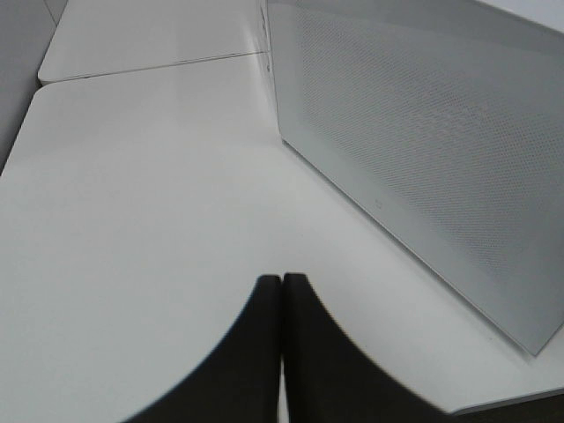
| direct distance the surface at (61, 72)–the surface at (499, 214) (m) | 0.712 |
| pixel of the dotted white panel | (424, 149) |
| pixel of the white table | (132, 175) |
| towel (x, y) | not in view |
